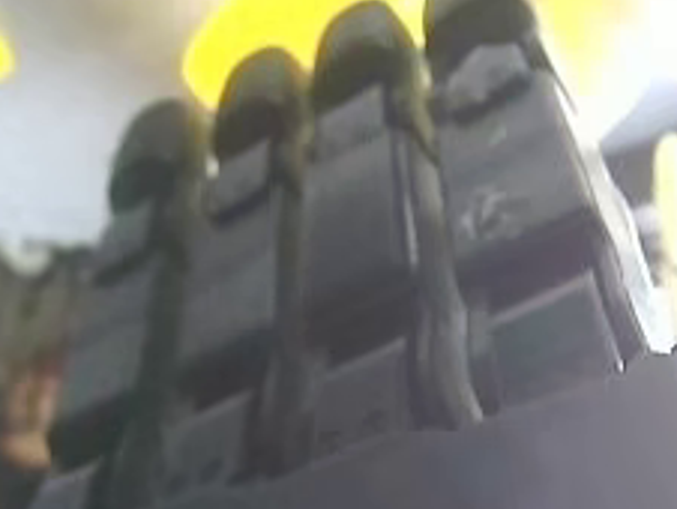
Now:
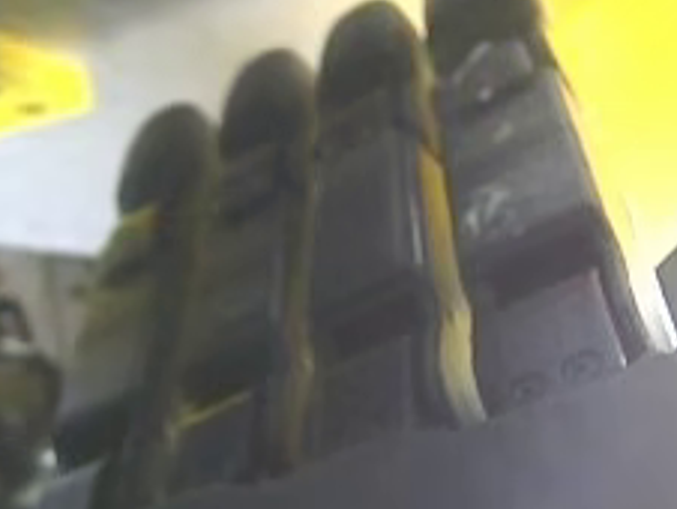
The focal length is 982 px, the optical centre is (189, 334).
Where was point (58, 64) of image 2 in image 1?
out of view
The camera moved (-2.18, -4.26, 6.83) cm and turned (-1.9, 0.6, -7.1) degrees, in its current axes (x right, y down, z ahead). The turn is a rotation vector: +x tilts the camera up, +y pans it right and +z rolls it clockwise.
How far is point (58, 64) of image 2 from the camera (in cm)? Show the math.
Same point in image 1: out of view, so can't triangulate
Depth ≈ 19.1 cm
